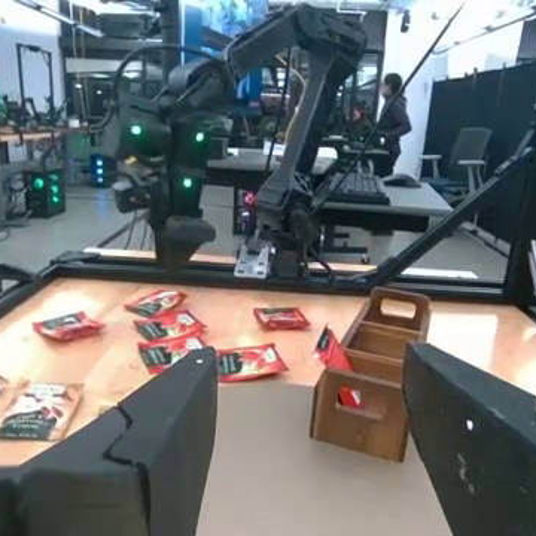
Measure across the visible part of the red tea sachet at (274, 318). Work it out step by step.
Actual size ≈ 6.4 cm
Endpoints: (257, 319), (304, 317)
Apparent size = √((304 − 257)² + (319 − 317)²) = 47 px
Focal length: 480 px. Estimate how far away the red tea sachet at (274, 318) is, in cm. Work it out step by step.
Distance = focal length × actual size ÷ apparent size = 480 × 6.4 ÷ 47 = 65.4 cm
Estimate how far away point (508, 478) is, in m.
0.067
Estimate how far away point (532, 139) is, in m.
0.688
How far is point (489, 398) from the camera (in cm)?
7.5
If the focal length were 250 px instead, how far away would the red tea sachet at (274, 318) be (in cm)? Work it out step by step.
Distance = focal length × actual size ÷ apparent size = 250 × 6.4 ÷ 47 = 34.0 cm
